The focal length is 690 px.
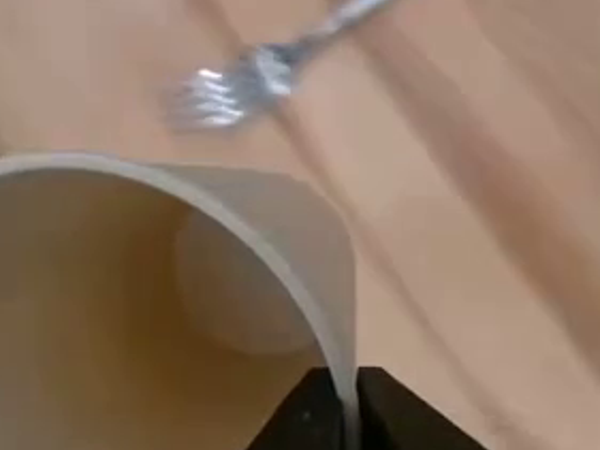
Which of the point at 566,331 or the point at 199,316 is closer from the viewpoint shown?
the point at 199,316

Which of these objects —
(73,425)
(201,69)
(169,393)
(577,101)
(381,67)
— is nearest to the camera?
(73,425)

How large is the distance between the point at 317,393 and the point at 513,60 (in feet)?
0.74

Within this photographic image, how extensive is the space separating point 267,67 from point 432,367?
0.15m

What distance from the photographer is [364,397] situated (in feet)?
0.30

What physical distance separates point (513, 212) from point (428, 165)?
0.04 m

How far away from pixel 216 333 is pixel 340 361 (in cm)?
9.9

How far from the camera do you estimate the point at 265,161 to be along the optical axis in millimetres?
321

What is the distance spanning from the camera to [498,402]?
11.21 inches

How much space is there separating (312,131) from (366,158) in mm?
28

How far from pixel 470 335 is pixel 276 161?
11.6cm

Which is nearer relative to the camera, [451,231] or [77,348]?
[77,348]

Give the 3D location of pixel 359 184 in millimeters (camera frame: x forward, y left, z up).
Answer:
(305, -26, 17)

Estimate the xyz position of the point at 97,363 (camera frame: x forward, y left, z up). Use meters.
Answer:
(0.156, 0.046, -0.032)

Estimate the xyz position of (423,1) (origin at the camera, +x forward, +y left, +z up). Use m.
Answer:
(0.295, -0.051, 0.092)

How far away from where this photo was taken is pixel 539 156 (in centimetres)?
27.9

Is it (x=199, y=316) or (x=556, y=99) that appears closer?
(x=199, y=316)

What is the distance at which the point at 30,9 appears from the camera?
366 millimetres

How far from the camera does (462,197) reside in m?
0.29

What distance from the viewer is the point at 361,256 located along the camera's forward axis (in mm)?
305

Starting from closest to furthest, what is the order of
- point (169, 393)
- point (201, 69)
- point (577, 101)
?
point (169, 393) < point (577, 101) < point (201, 69)

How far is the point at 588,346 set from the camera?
10.73 inches

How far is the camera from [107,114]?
35.1 centimetres
